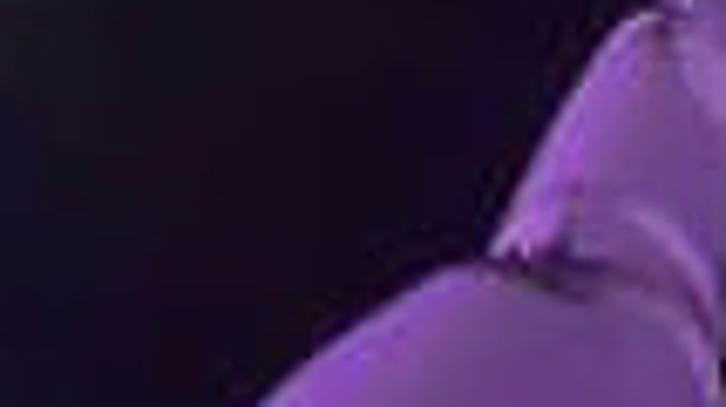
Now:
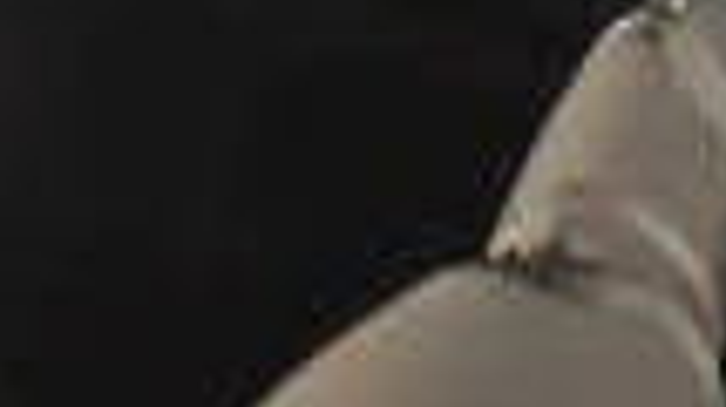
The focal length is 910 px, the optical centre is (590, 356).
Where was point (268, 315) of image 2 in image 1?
[299, 337]
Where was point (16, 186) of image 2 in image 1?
[46, 206]
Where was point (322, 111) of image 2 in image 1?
[353, 132]
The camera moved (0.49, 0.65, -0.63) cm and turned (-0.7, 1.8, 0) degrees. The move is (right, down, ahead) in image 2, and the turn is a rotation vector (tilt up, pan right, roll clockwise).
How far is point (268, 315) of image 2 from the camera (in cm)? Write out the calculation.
Match in image 1: (299, 337)
Lens distortion: too large to triangulate
Depth ≈ 78.5 cm
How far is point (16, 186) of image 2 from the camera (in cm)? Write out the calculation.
Match in image 1: (46, 206)
Lens distortion: too large to triangulate
Depth ≈ 89.4 cm
